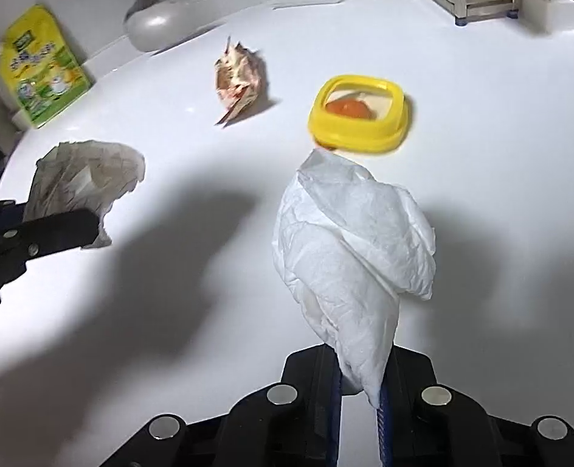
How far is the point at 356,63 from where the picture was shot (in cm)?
31.9

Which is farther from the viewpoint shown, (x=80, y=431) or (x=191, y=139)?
(x=191, y=139)

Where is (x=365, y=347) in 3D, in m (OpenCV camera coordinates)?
(0.019, 0.028, 0.087)

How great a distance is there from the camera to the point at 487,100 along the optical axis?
24.8 cm

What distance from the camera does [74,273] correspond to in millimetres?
284

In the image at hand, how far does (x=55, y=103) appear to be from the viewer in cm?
49.0

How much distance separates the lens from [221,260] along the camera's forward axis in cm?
24.1

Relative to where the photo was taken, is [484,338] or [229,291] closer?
[484,338]

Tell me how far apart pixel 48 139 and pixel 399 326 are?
53.5 centimetres

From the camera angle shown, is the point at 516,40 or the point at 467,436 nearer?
the point at 467,436

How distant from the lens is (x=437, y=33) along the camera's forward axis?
1.042ft

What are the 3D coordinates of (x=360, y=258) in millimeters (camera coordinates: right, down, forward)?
(20, 7, 101)

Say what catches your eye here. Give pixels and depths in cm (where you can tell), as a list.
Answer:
- crumpled white paper tissue [354, 248]: 10.3 cm
- green-and-yellow pouch [41, 66]

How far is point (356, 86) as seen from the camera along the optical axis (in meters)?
0.26

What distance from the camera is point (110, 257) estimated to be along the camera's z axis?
27.7 centimetres

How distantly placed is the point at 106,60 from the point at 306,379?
23.02 inches

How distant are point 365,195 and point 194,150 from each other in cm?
23.6

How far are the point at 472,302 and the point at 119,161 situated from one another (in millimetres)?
199
